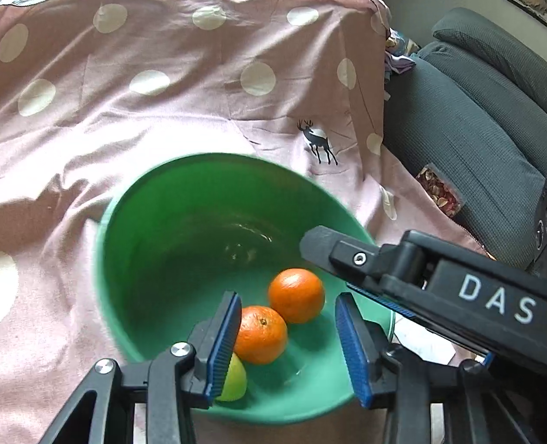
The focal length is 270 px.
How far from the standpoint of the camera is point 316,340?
0.662ft

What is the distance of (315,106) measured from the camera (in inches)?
18.60

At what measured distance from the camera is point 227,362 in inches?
3.46

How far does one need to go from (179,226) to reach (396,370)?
8.02 inches

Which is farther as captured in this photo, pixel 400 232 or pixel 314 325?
pixel 400 232

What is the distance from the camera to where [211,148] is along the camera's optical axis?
0.343 m

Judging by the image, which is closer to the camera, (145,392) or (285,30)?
(145,392)

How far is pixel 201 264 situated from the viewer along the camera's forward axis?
224 millimetres

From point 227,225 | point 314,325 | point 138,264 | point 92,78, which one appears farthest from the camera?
point 92,78

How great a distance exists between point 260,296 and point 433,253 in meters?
0.185

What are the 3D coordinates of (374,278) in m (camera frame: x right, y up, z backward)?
(0.037, -0.021, -0.091)

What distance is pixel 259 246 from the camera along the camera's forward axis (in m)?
0.254

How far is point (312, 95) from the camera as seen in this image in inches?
18.26

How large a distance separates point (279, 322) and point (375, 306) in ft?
0.237

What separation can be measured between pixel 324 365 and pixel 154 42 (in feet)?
1.755

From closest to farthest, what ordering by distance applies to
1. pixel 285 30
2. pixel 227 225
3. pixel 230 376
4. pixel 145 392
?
pixel 145 392
pixel 230 376
pixel 227 225
pixel 285 30

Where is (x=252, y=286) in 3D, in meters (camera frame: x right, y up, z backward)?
(-0.019, -0.057, -0.229)

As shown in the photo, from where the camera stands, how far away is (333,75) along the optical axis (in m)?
0.466

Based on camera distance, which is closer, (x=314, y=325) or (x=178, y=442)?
(x=178, y=442)

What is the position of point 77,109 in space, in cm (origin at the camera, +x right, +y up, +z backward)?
(-28.2, 16.3, -28.0)

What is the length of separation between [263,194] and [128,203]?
0.404 feet

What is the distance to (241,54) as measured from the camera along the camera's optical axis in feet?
1.427

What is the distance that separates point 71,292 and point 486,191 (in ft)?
2.383
